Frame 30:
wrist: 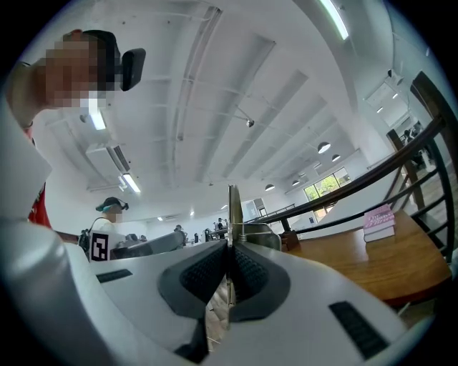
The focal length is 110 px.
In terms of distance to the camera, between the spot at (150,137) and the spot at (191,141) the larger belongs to the spot at (191,141).
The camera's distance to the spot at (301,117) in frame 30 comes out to 320 centimeters.
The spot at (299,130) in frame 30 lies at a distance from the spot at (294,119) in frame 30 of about 60 centimeters.
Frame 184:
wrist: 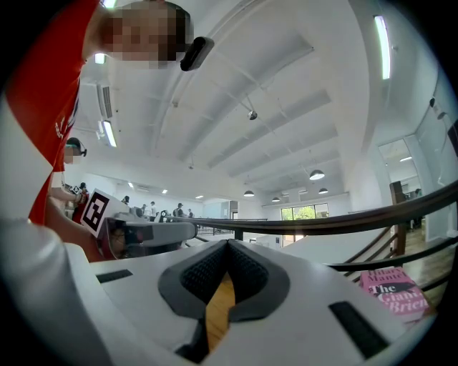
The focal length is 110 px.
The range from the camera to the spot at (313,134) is 299 centimeters.
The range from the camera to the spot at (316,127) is 271 centimeters.
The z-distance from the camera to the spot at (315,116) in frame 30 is 307 centimeters.
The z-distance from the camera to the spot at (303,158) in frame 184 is 407 centimeters.
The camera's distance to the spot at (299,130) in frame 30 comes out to 361 centimeters.
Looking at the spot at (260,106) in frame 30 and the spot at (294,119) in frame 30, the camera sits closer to the spot at (260,106) in frame 30.
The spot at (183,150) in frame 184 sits 390 centimeters from the camera.
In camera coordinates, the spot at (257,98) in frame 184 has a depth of 219 centimeters.
